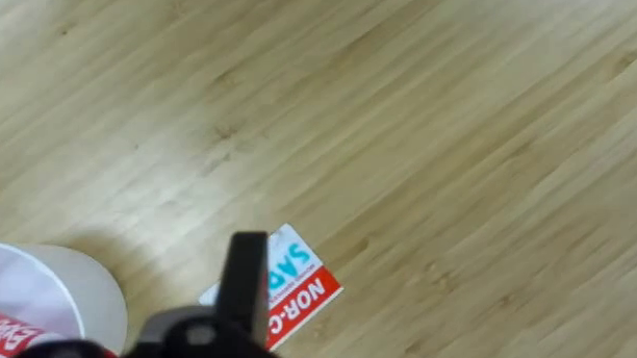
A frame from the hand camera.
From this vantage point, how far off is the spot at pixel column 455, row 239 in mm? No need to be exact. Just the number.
336
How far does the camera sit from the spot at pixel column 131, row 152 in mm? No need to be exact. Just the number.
331
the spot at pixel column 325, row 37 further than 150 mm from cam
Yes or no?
Yes.
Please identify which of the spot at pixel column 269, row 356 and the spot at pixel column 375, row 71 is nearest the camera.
spot at pixel column 269, row 356
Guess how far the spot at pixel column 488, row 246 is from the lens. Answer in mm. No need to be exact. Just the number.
336
